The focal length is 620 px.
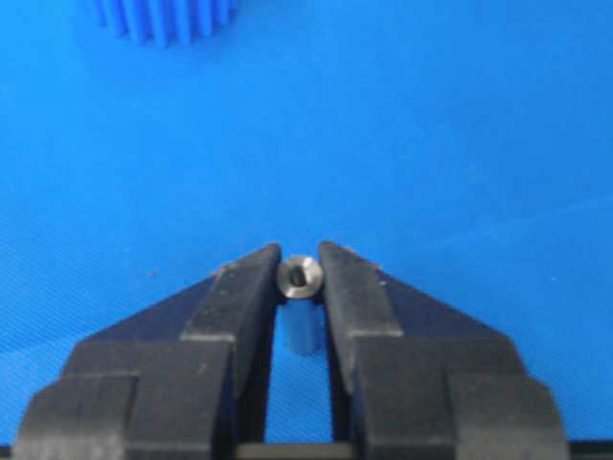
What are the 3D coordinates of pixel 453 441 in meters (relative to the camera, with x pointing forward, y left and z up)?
(0.070, -0.017, -0.023)

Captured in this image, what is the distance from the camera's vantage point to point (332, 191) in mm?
220

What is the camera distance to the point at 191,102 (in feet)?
0.767

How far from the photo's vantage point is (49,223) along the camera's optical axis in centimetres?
20.5

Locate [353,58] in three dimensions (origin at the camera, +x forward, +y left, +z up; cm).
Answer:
(25.1, -2.1, 7.3)

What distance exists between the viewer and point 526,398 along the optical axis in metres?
0.074

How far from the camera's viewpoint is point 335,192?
0.220 meters

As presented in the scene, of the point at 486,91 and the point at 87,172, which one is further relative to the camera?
the point at 486,91

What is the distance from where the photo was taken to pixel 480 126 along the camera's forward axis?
24.0cm

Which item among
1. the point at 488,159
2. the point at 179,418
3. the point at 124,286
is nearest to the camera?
the point at 179,418

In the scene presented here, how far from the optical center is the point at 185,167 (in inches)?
8.65

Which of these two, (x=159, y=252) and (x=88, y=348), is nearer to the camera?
(x=88, y=348)

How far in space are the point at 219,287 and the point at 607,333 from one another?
0.145 metres

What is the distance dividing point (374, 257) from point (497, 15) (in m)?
0.134

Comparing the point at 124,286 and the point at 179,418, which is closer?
the point at 179,418

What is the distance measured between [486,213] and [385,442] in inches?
6.46

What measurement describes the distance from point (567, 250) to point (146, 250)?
0.470 ft

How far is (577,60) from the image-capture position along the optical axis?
0.856ft

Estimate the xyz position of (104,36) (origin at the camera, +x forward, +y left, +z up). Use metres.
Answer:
(0.245, 0.078, 0.080)

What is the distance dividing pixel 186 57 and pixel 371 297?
16.9 cm

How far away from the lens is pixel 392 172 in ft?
0.741

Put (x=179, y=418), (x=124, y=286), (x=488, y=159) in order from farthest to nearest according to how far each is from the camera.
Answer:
(x=488, y=159)
(x=124, y=286)
(x=179, y=418)

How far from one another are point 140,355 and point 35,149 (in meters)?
0.161
